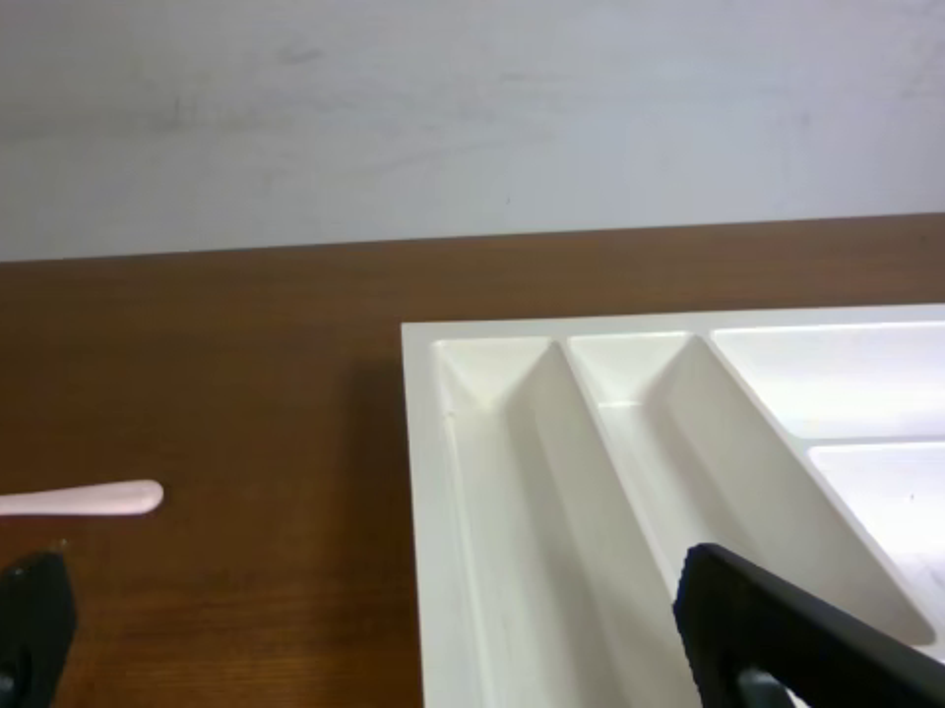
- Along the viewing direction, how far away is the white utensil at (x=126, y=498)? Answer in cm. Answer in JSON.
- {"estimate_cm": 34.1}
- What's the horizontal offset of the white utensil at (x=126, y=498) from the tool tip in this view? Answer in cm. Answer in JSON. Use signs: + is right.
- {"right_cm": -13.6}
